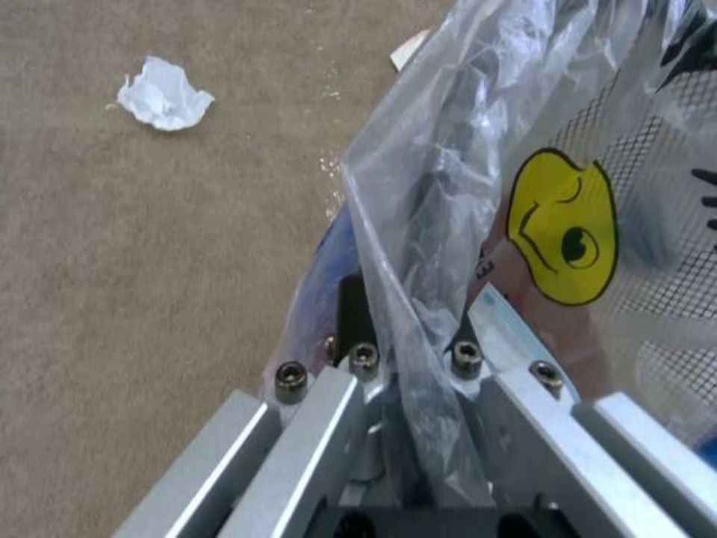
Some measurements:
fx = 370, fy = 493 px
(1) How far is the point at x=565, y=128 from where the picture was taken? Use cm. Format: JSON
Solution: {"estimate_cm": 16.7}
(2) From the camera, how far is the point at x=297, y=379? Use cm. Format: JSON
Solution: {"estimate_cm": 9.1}
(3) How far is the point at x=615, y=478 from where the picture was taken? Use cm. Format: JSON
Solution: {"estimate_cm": 6.1}
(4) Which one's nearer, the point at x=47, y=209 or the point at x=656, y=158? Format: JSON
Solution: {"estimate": "point at x=656, y=158"}
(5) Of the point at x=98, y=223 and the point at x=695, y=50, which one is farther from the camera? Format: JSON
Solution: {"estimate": "point at x=98, y=223"}
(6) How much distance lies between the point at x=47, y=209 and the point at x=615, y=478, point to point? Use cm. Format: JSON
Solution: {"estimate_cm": 53.9}
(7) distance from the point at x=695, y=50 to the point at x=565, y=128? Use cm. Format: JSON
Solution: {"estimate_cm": 4.6}
